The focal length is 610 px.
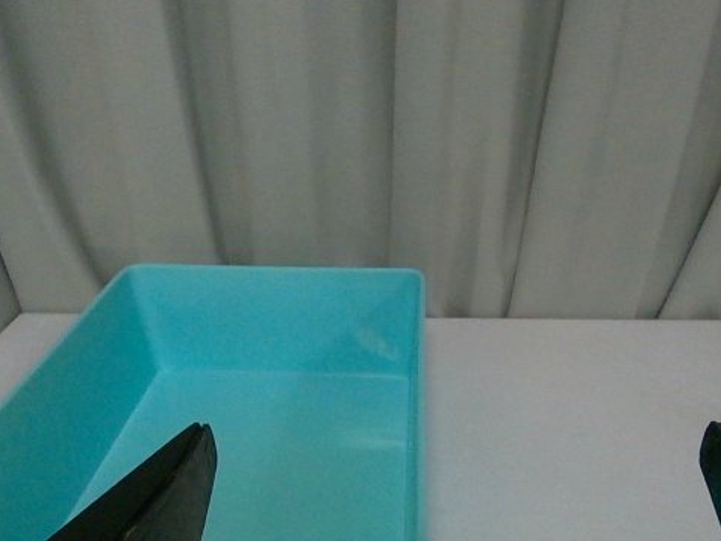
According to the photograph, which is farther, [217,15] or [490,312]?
[490,312]

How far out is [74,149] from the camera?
0.54 m

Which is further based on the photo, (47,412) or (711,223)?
(711,223)

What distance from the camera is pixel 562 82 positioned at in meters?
0.47

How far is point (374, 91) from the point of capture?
0.50m

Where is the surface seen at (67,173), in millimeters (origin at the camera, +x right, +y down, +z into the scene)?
(-260, -86, 556)

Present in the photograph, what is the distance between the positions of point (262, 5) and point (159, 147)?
14.7 cm

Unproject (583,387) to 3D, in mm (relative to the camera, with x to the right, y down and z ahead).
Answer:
(192, 100, 505)

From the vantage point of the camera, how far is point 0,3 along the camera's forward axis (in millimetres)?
484

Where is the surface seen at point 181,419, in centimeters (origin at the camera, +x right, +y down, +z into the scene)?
(-14.2, 11.8, 48.2)

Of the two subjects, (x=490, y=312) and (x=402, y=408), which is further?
(x=490, y=312)

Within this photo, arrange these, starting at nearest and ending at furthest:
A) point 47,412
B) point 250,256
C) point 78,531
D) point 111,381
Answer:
point 78,531 < point 47,412 < point 111,381 < point 250,256

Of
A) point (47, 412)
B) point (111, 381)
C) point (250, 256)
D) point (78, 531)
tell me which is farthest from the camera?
point (250, 256)

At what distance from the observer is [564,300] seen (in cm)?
58.8

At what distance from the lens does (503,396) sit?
497 millimetres

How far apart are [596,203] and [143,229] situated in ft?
1.33

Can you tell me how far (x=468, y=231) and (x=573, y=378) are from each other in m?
0.16

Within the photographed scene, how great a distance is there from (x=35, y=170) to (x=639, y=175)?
0.52 metres

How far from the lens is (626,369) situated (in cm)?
52.6

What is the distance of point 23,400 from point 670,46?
0.51 m

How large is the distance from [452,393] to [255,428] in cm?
16.3

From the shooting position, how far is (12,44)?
1.632ft

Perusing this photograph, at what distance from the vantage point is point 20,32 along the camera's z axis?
494 mm
